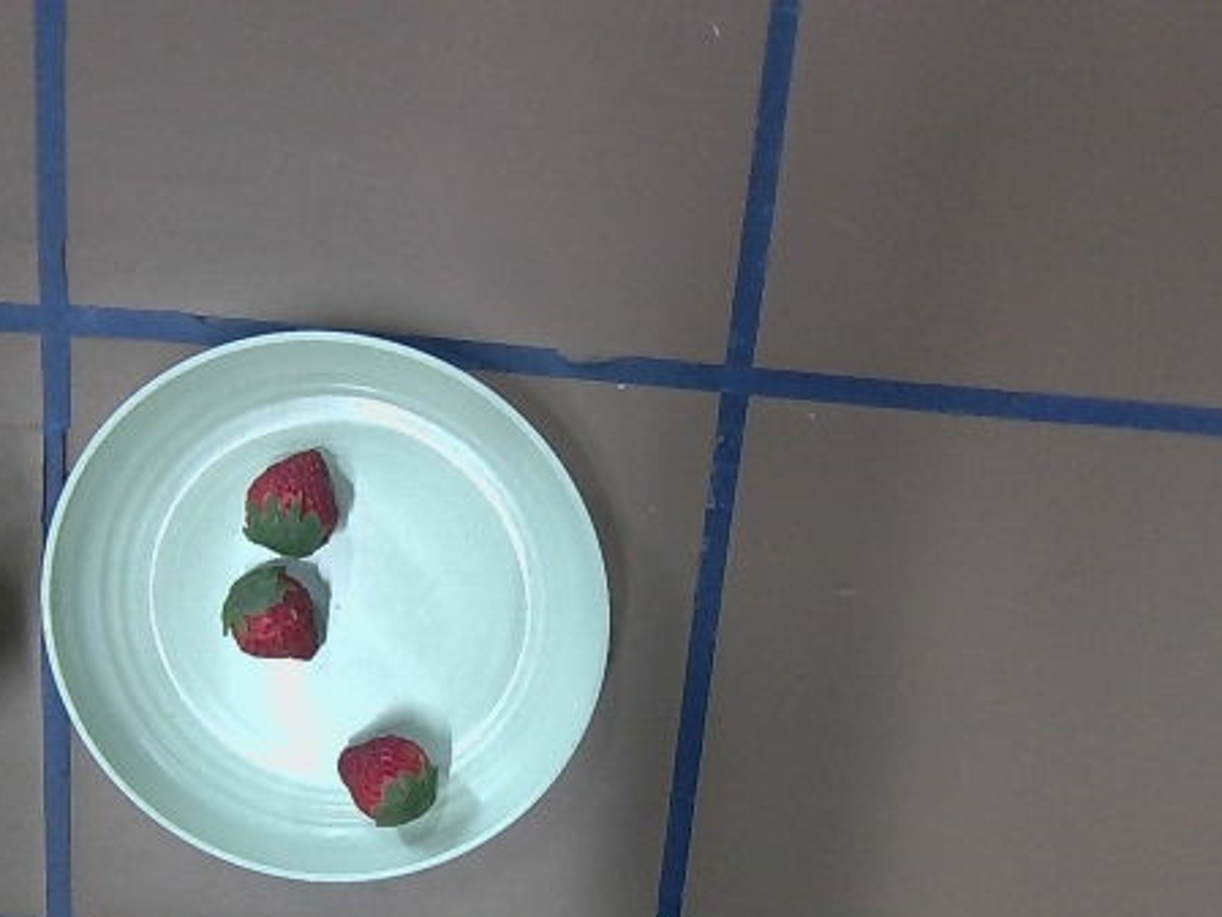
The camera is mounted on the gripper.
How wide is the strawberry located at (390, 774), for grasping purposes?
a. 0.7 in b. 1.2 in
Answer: b
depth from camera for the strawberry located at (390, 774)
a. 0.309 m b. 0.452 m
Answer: b
